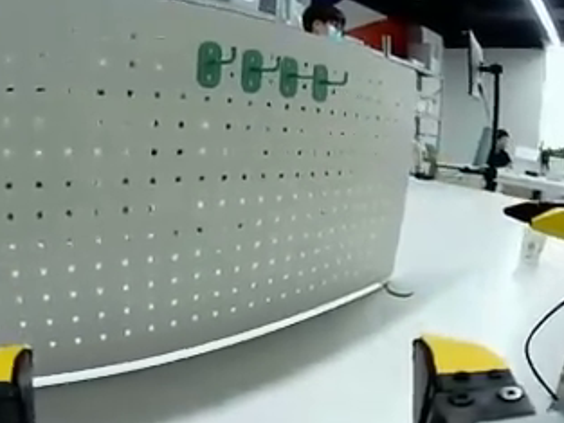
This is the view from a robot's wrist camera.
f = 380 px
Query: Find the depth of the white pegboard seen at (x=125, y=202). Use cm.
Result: Roughly 31.7 cm.
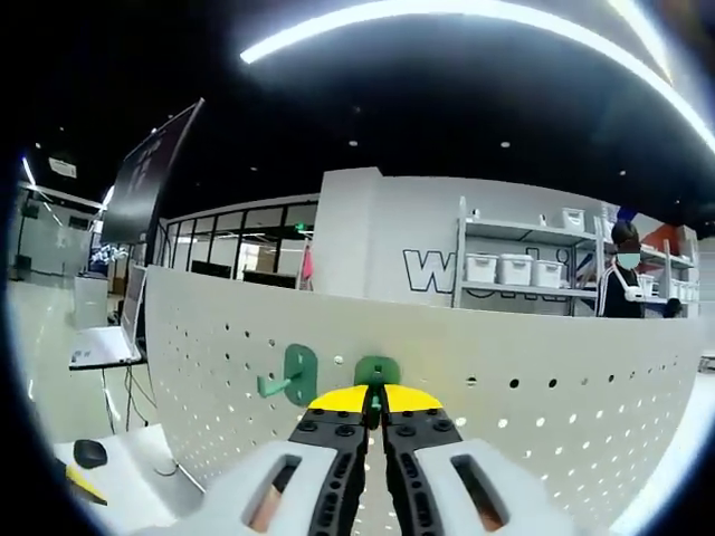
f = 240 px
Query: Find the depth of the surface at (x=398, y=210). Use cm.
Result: Roughly 274.0 cm.
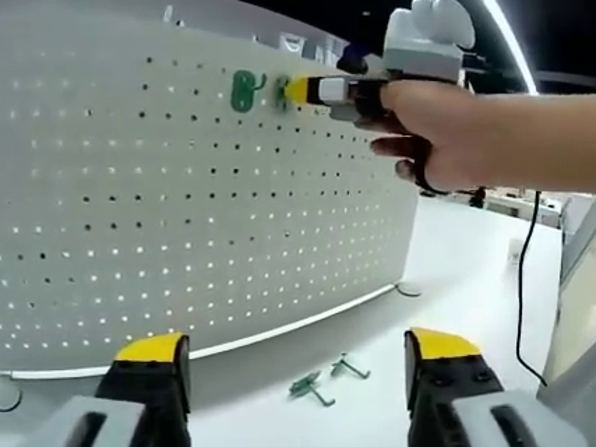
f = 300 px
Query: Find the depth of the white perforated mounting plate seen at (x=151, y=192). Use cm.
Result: Roughly 25.4 cm.
